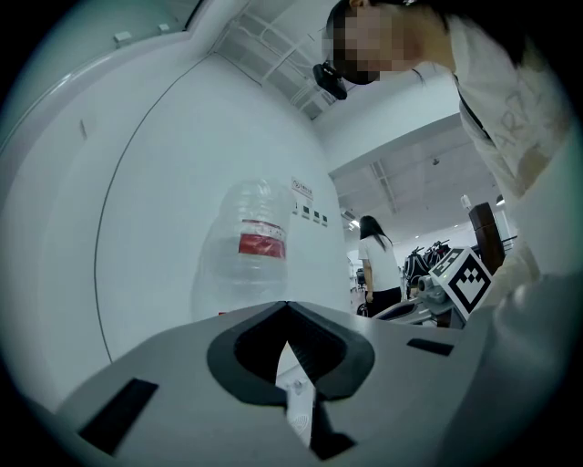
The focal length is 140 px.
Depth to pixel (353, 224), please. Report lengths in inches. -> 218
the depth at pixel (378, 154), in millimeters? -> 1342
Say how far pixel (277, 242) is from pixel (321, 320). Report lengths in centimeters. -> 37
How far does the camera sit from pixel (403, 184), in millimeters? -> 3564
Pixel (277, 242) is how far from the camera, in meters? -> 0.43
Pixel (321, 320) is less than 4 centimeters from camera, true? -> nope
